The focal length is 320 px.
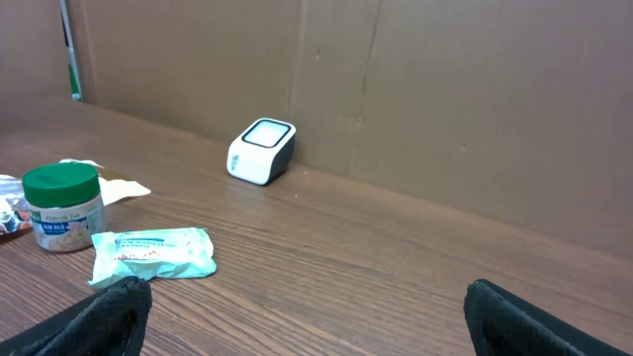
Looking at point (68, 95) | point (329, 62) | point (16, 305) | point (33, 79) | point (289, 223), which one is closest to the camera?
point (16, 305)

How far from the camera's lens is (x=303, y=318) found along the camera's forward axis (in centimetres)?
32.2

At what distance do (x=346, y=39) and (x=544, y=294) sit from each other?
49.7cm

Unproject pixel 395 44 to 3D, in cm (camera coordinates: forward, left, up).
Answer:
(55.1, -14.0, 22.7)

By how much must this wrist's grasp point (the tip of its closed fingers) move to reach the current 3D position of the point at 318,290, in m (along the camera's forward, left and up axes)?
(0.267, -0.006, -0.093)

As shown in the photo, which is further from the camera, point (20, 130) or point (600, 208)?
point (20, 130)

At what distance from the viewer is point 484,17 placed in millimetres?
488

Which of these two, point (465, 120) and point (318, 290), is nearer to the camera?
point (318, 290)

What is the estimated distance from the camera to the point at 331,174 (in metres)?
0.668

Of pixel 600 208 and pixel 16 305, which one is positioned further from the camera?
pixel 600 208

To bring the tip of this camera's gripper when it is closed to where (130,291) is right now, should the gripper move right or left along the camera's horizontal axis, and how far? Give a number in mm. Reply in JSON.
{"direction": "left", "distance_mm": 48}

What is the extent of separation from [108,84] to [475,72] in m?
0.933

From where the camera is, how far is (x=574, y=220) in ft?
1.735

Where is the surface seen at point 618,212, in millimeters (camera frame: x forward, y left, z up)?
(500, -480, -56)

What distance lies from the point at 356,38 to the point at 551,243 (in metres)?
0.483

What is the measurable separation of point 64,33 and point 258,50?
2.325 feet

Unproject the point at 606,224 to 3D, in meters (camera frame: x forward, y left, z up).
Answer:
(0.512, -0.473, -0.078)

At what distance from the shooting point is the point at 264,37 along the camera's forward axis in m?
0.644

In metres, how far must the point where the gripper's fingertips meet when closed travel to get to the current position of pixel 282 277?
0.293

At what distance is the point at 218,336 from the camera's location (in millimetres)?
291

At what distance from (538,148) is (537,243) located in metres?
0.157

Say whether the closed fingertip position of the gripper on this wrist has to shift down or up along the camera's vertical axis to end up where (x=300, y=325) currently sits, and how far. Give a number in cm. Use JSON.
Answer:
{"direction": "down", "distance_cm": 11.2}

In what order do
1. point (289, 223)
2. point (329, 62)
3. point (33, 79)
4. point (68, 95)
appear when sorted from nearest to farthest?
point (289, 223)
point (329, 62)
point (33, 79)
point (68, 95)

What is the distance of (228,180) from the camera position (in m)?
0.579

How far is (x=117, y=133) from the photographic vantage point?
714mm

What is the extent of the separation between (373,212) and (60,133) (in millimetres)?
668

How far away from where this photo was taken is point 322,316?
0.329 m
